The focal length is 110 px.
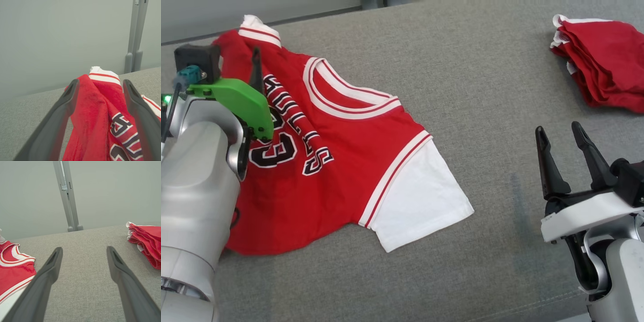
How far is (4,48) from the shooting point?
0.489m

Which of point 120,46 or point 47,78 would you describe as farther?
point 47,78

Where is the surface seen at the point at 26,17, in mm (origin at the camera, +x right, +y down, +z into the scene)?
(-197, -229, 414)

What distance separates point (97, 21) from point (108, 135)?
43.4cm

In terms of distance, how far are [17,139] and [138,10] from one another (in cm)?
58.1

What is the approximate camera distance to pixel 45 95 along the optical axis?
29.3 cm

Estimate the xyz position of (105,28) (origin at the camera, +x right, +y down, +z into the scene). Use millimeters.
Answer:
(109, -229, 459)

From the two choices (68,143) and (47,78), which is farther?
(47,78)

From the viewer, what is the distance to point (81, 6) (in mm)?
398

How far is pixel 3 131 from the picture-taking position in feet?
0.754

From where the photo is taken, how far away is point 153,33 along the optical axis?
498 mm

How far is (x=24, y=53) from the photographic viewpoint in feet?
1.677

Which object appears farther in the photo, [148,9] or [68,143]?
[148,9]

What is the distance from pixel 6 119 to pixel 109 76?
0.765 ft

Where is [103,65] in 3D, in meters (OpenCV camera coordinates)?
(0.126, -0.083, 0.599)

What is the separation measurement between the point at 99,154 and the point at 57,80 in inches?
21.51

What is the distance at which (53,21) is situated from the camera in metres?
0.428

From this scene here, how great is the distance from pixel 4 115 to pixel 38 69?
345mm

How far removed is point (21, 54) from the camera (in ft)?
1.687

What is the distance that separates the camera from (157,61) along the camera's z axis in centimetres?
62.4

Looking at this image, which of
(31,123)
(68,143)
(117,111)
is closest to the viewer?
(117,111)

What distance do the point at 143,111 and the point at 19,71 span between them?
0.616 meters

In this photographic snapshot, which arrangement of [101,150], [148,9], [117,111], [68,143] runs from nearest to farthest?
1. [101,150]
2. [117,111]
3. [68,143]
4. [148,9]
